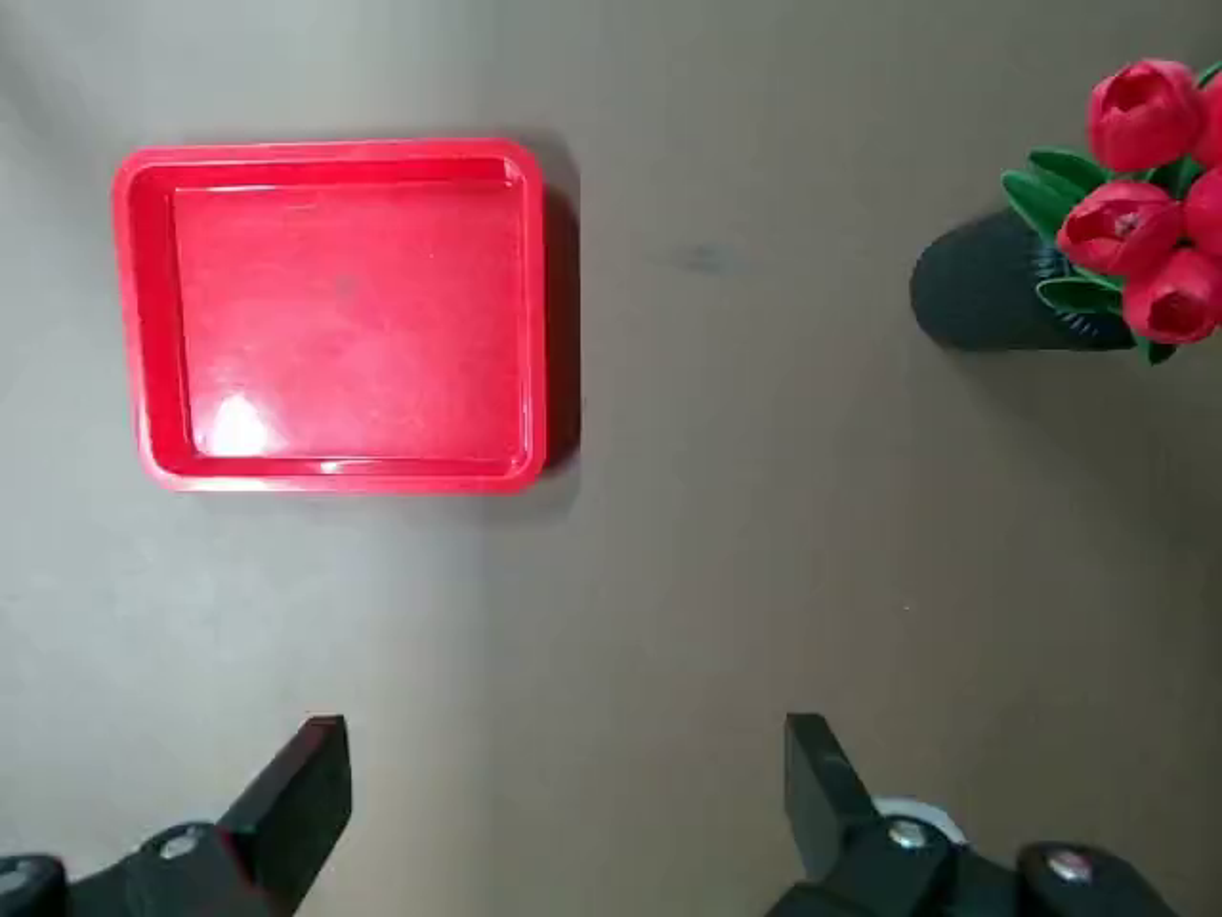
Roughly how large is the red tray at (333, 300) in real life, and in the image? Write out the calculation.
Real size: about 32.8 cm
Edge pixels: (125, 318), (544, 314)
Apparent size = sqrt((544 - 125)^2 + (318 - 314)^2) = 419 px
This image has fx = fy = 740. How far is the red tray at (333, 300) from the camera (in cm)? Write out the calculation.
Depth = focal length * real size / apparent size = 740 * 32.8 / 419 = 57.9 cm
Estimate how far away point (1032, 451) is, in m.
0.573
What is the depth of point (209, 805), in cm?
66.0
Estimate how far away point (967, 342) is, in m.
0.517
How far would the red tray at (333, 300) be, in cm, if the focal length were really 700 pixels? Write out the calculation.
Depth = focal length * real size / apparent size = 700 * 32.8 / 419 = 54.8 cm
